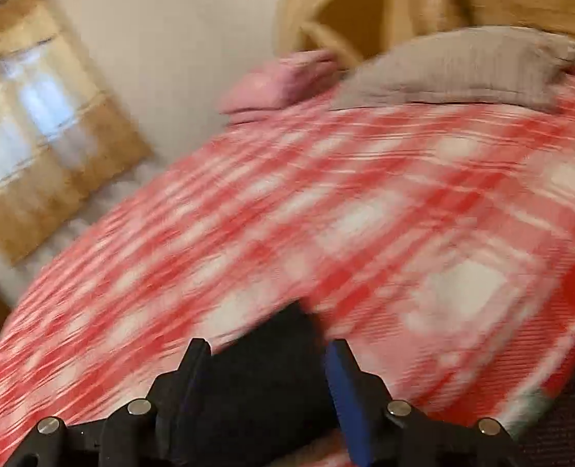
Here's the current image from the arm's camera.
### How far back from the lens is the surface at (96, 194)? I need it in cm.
Approximately 209.4 centimeters.

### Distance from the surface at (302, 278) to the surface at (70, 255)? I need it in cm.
Approximately 127.2 centimeters.

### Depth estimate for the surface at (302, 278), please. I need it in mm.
Approximately 306 millimeters.

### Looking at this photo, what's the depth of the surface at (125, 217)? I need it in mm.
Approximately 1099 millimeters.

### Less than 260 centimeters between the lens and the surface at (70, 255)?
Yes.

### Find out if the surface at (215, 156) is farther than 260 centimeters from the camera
No.

